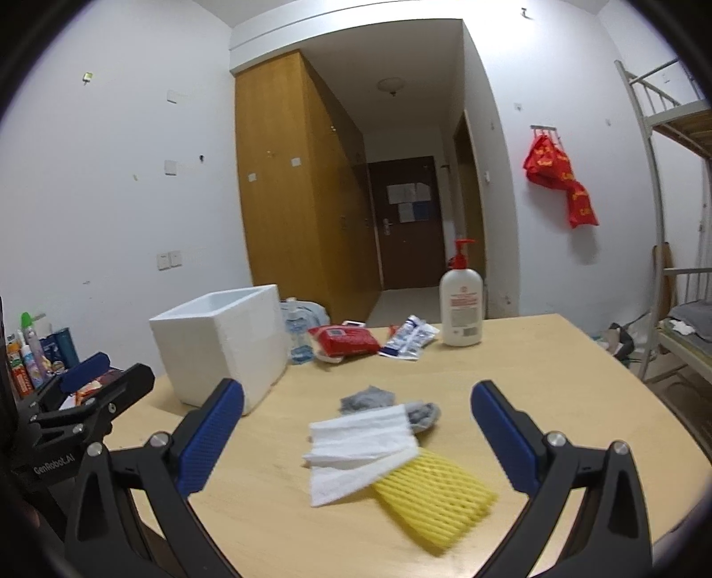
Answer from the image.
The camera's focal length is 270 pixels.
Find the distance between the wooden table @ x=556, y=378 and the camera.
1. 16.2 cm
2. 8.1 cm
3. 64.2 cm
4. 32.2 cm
4
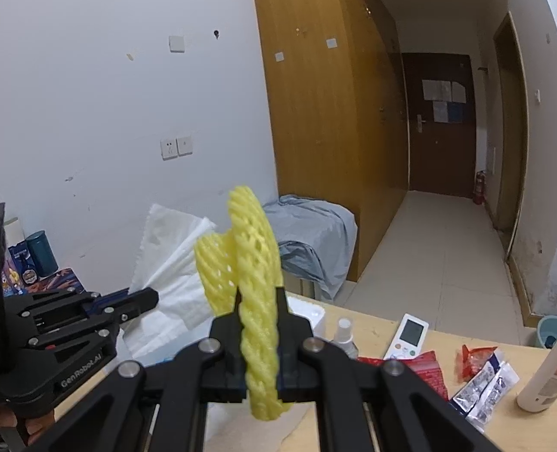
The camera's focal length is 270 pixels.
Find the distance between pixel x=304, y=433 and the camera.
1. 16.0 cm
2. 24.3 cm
2
